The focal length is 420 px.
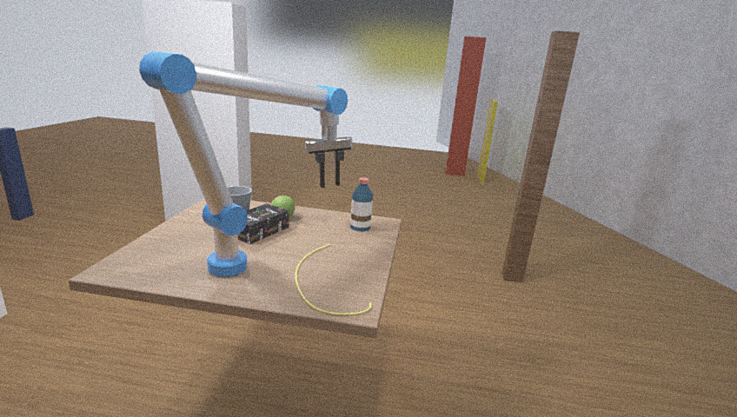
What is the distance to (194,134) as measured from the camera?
88.9cm

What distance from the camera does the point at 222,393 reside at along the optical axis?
4.893ft

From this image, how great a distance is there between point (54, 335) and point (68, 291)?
0.356m

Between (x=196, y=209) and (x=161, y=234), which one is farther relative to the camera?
(x=196, y=209)

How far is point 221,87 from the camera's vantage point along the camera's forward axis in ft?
2.985

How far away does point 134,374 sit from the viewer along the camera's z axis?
154.6 cm

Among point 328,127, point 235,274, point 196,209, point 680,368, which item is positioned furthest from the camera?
point 680,368

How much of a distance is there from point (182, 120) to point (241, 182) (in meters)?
1.674

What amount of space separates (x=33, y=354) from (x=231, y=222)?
123.8 centimetres

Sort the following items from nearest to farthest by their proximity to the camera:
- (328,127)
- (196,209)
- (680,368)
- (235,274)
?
(235,274) → (328,127) → (196,209) → (680,368)

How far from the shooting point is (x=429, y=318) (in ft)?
6.595

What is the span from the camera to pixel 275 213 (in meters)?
1.313

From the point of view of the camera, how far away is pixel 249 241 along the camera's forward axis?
1.228 meters

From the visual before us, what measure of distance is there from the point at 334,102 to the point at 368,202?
34.0 centimetres

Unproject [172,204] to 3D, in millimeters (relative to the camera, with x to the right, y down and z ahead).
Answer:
(-1210, -24, 2588)

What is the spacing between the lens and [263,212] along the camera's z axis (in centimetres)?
131.3

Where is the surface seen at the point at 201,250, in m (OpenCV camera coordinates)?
(-0.469, 0.118, 1.175)

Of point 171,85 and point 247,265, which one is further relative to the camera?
point 247,265

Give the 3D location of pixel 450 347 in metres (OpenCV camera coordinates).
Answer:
(0.356, 0.605, 1.816)

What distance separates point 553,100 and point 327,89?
134.8 centimetres

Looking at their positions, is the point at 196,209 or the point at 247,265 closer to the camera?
the point at 247,265

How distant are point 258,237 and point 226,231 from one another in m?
0.248

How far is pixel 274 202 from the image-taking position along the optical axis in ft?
4.595
